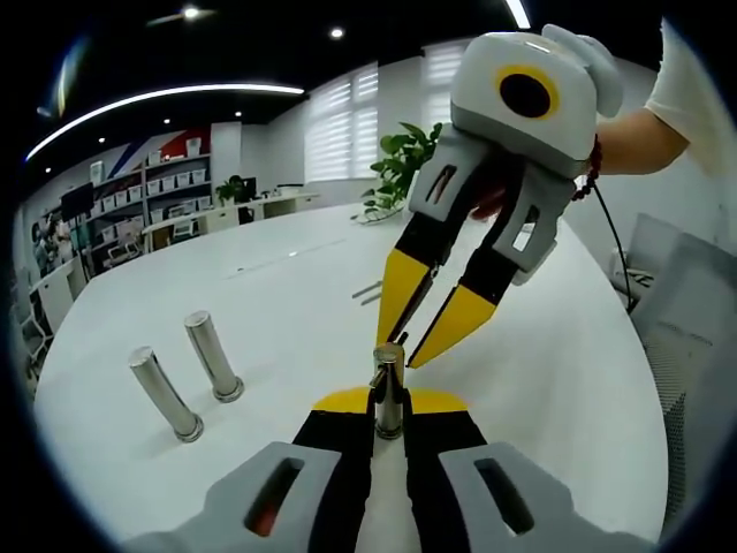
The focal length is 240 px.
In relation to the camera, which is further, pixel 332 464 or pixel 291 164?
pixel 291 164

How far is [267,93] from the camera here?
326.3cm

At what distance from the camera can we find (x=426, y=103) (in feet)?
7.266

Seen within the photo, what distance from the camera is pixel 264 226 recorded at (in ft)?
2.571

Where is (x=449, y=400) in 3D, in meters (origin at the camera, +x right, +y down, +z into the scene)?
(0.026, 0.048, 0.087)

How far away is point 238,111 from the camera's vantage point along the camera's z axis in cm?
346.0

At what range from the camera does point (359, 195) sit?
127.36 inches

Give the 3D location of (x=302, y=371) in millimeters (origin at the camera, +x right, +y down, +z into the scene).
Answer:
(-64, 70, 170)

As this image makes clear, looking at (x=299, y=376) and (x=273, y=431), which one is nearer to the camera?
(x=273, y=431)

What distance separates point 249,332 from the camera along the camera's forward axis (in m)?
0.212

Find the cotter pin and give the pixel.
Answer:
(397,341)

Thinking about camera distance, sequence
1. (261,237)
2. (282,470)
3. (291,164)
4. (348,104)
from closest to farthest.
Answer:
(282,470)
(261,237)
(348,104)
(291,164)

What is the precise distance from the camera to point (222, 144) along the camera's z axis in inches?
143.86

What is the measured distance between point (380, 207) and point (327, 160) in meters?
3.403

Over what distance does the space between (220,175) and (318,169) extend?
2292 mm

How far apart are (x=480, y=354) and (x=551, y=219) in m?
0.129

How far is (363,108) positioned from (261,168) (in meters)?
3.068

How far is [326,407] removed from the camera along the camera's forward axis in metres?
0.083
